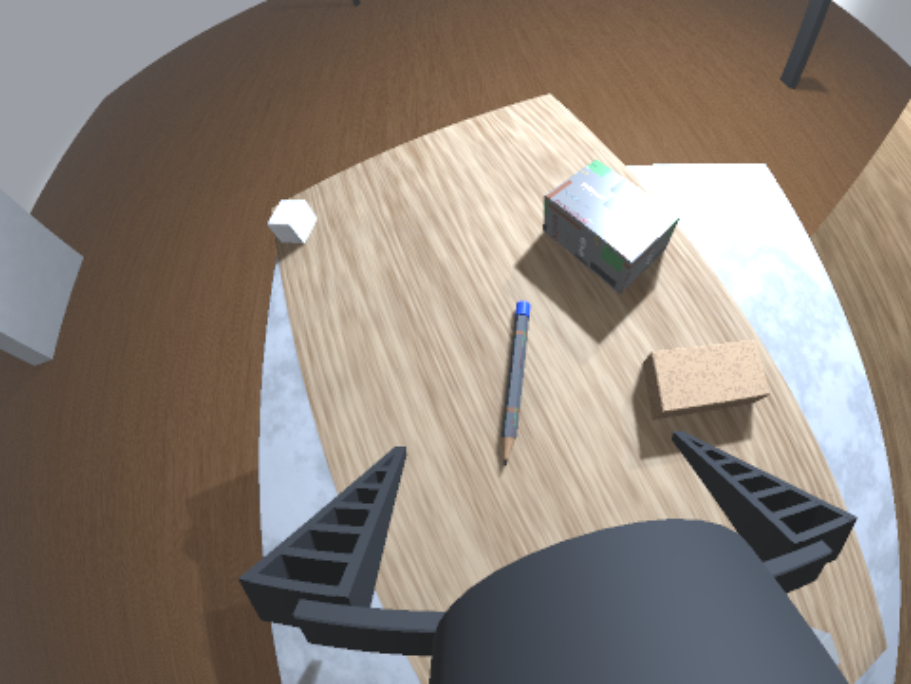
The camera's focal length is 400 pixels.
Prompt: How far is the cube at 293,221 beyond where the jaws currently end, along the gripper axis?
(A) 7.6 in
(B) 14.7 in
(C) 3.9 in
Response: (A) 7.6 in

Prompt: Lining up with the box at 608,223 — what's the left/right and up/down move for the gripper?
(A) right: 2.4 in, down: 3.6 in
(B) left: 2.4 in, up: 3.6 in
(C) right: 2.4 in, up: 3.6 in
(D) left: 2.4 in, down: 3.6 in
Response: (C) right: 2.4 in, up: 3.6 in

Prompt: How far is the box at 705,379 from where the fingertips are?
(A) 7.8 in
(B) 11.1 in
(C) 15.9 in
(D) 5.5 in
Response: (D) 5.5 in

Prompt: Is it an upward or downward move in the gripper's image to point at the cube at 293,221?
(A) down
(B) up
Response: (B) up

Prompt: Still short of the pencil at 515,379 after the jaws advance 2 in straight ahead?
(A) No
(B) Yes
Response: (B) Yes

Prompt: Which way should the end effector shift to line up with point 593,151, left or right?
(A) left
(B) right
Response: (B) right

